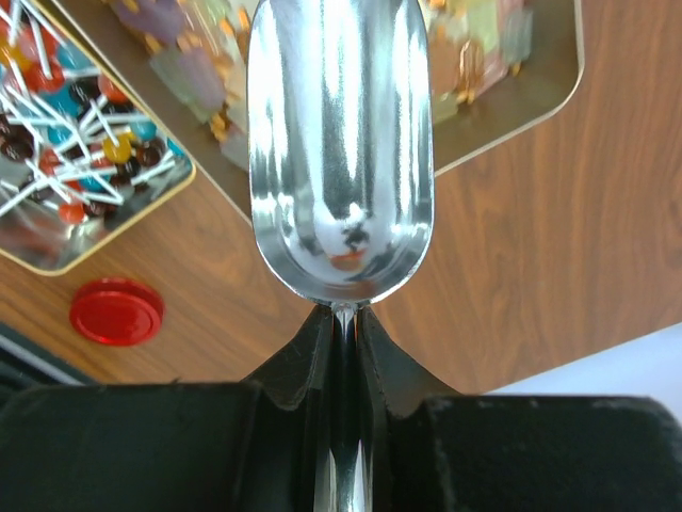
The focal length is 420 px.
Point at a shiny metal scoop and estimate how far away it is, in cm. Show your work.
Position in the image: (342, 168)
Endpoints: (251, 155), (431, 151)
Size in pixels = √((431 − 251)² + (155 − 151)²) = 180 px
True size ≈ 4.8 cm
Distance from the camera = focal length × true size ÷ size in pixels = 420 × 4.8 ÷ 180 = 11.2 cm
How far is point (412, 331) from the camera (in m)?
0.42
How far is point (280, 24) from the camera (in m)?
0.10
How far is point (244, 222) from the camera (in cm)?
29.2
